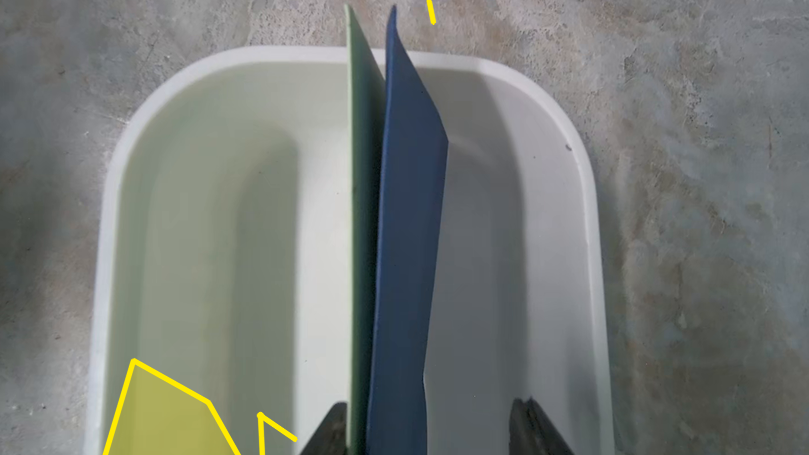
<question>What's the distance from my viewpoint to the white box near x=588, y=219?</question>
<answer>About 14.6 cm.</answer>
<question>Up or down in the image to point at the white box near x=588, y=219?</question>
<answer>Up.</answer>
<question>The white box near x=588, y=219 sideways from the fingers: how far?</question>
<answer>Right 6.0 cm.</answer>
